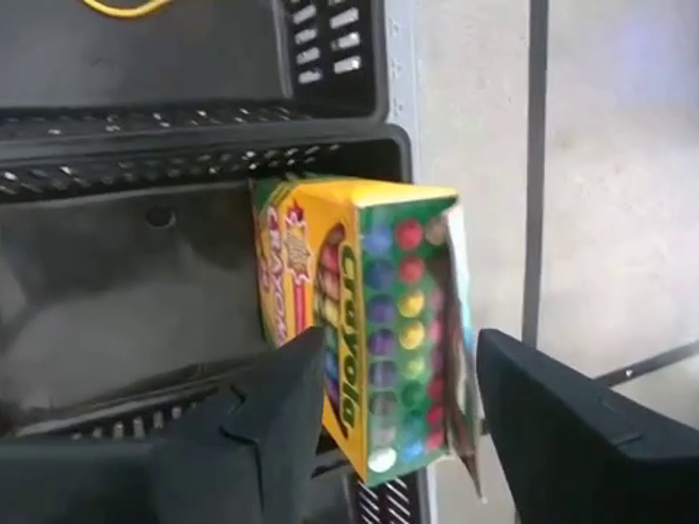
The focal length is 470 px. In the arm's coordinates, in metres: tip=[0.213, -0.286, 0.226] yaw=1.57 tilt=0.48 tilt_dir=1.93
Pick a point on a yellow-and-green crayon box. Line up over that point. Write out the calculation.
Yellow-and-green crayon box: at (372, 304)
Going straight down, the gripper lands at: (403, 340)
Gap right in the picture: about -0.008 m
Gap up in the picture: about 0.009 m
Picture right, in the arm's axes = (cos(yaw), sin(yaw)) = (cos(1.57), sin(1.57)) = (0.001, 1.000)
Picture up, in the arm's axes = (-sin(yaw), cos(yaw)) = (-1.000, 0.001)
Move = gap right * picture right + gap up * picture up = -0.008 * (0.001, 1.000) + 0.009 * (-1.000, 0.001) = (-0.009, -0.008) m
New position = tip + move = (0.213, -0.286) + (-0.009, -0.008) = (0.204, -0.294) m
Distance to move = sqrt((-0.009)^2 + (-0.008)^2) = 0.012 m
Lined up before moving (within 0.02 m)? 0.012 < 0.02, so yes
